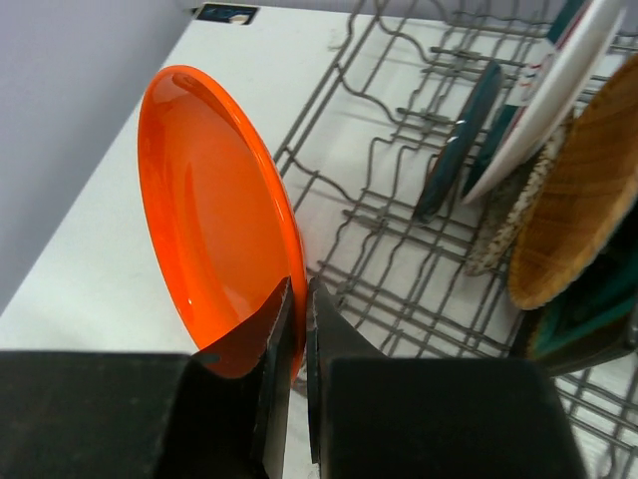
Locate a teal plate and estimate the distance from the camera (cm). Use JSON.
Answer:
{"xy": [460, 150], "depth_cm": 25.7}

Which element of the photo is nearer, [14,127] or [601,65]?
[601,65]

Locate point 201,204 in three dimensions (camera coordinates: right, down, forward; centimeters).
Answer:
(-6.1, -2.1, 20.1)

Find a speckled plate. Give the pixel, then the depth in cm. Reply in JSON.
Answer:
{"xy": [503, 239], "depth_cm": 24.9}

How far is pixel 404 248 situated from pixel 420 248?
0.01 meters

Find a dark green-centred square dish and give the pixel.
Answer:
[588, 329]

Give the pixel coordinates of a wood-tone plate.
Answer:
[578,220]

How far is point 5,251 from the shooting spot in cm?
52.6

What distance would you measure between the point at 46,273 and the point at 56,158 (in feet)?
0.55

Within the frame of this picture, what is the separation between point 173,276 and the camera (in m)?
0.23

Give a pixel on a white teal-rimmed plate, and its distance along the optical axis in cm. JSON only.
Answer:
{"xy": [553, 90], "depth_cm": 20.0}

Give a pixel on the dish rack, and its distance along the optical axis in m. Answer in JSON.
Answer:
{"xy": [399, 230], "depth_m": 0.376}

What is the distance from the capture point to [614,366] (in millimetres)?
288

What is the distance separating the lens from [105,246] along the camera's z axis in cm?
49.0

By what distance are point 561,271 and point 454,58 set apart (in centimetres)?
30.8

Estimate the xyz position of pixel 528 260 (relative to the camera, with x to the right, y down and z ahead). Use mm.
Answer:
(155, 12, 287)

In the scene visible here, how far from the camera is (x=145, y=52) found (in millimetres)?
609

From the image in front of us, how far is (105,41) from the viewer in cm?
55.3

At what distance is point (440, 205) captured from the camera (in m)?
0.29

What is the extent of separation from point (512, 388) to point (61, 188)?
66.7 centimetres

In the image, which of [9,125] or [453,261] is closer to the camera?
[453,261]

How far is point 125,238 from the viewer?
0.48 m

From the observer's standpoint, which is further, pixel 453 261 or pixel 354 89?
pixel 354 89
